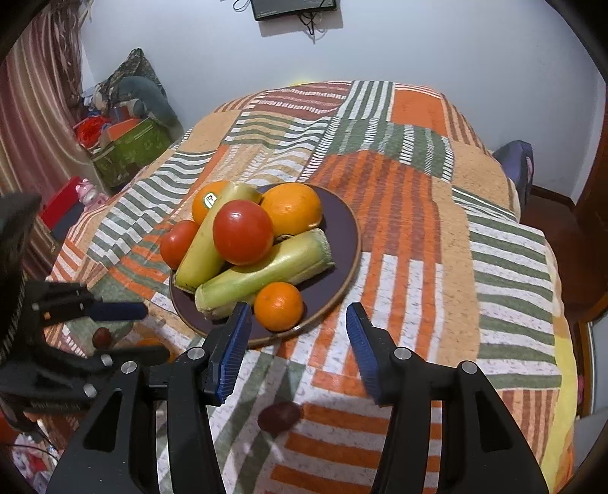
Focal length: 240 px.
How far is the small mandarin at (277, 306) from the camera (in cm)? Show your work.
Actual size ≈ 3.4 cm
Edges: (269, 284), (287, 330)
Apparent size = √((287 − 269)² + (330 − 284)²) = 49 px
Depth = focal length × actual size / apparent size = 240 × 3.4 / 49 = 16.7 cm
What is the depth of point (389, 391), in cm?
6.1
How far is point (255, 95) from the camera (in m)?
0.47
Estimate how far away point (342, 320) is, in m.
0.17
